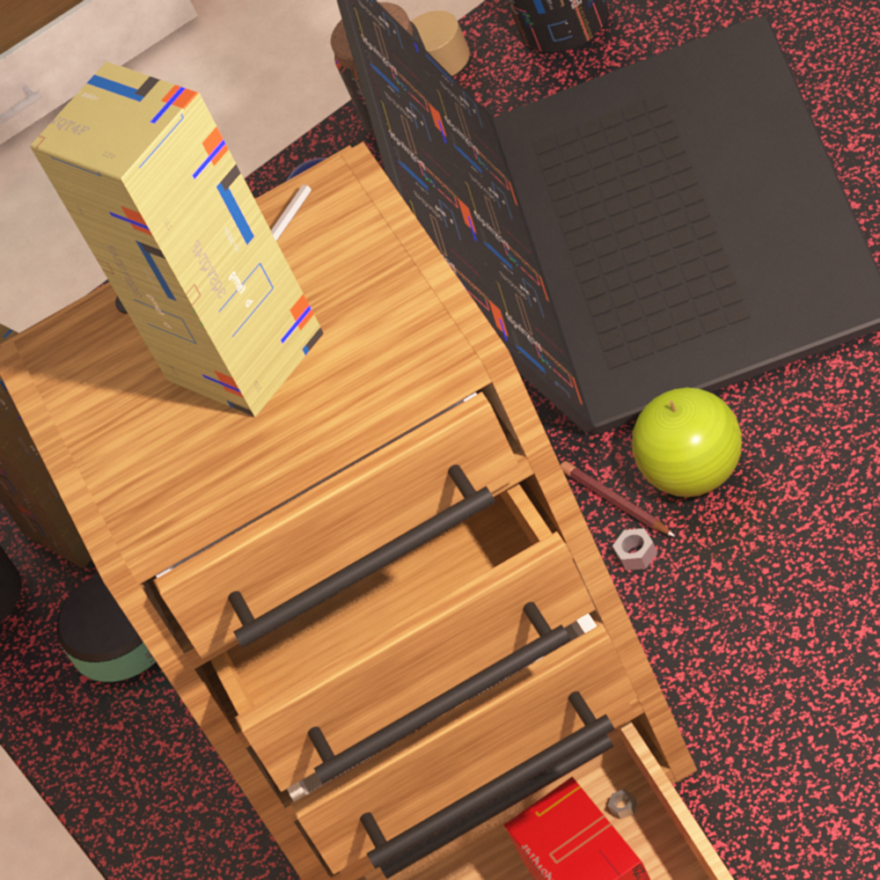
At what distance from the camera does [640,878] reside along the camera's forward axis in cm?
188.7

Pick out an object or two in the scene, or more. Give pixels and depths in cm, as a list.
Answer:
- box (179, 236): 160.8 cm

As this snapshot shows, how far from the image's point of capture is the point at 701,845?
1.88m

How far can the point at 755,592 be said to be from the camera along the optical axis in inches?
81.92

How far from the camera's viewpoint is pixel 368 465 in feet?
5.52

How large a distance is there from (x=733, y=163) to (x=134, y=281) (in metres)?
0.79

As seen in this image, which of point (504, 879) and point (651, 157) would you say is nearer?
point (504, 879)

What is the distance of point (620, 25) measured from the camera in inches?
97.81

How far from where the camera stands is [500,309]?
85.17 inches

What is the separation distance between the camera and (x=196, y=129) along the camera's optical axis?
5.224 feet

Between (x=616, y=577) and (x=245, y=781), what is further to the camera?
(x=616, y=577)

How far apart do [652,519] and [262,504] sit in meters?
0.53

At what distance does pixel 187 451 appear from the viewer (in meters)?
1.71

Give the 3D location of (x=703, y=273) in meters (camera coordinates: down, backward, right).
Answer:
(-0.126, -2.265, 0.199)

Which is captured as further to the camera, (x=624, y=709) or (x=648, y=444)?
(x=648, y=444)

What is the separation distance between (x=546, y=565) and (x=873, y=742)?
0.36 metres

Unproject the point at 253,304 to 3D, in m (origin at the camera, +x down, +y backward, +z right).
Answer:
(-0.076, -1.674, -0.104)

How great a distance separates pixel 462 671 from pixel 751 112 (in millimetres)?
760
